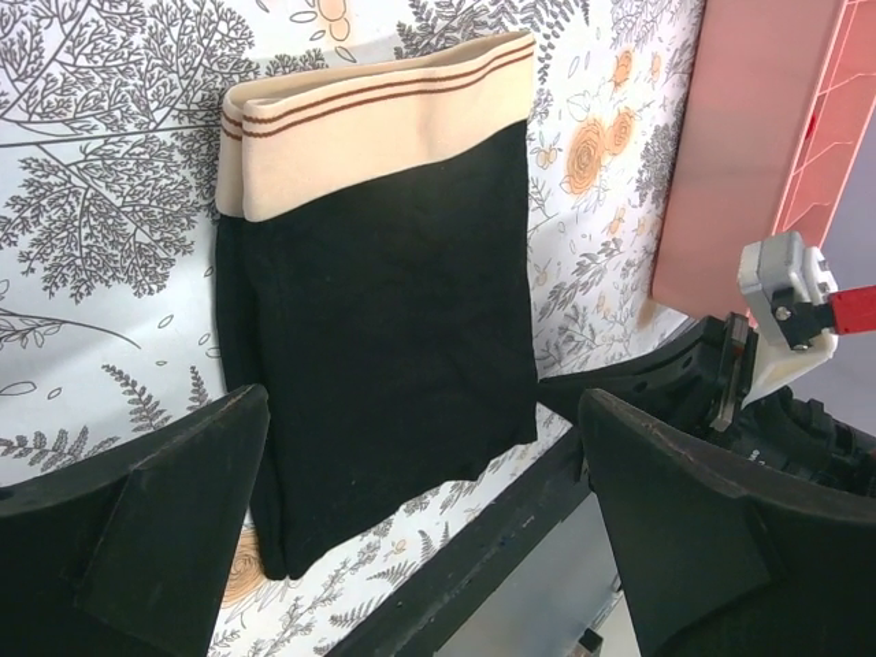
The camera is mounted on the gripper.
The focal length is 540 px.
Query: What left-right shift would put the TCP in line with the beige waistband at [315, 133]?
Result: 1.3 inches left
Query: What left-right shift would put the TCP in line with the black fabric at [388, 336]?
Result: 0.7 inches left
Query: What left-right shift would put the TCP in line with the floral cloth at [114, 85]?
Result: 3.3 inches left
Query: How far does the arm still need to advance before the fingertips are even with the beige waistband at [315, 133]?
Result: approx. 2.8 inches
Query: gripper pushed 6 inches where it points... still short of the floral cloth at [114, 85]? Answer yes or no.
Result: no
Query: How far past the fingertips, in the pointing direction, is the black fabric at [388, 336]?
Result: approx. 2.9 inches
